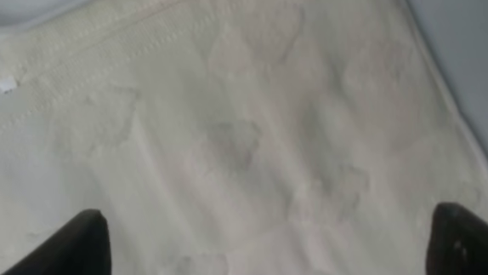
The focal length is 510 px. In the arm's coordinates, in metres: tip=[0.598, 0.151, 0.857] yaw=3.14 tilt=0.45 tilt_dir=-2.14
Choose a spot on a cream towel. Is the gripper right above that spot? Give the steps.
Cream towel: at (253, 116)
Spot straight below the gripper: (193, 160)
Offset right in the picture ~ 0.028 m
Offset up in the picture ~ 0.019 m
Picture right, in the arm's axes = (cos(yaw), sin(yaw)) = (cos(3.14), sin(3.14)) = (-1.000, 0.002)
Picture up, in the arm's axes = (-sin(yaw), cos(yaw)) = (-0.002, -1.000)
Move = offset right * picture right + offset up * picture up = 0.028 * (-1.000, 0.002) + 0.019 * (-0.002, -1.000) = (-0.028, -0.019) m
Target = tip + move = (0.598, 0.151) + (-0.028, -0.019) = (0.570, 0.132) m
Distance to move = sqrt((-0.028)**2 + (-0.019)**2) = 0.034 m
Lined up (within 0.02 m)? 0.034 >= 0.02, so no
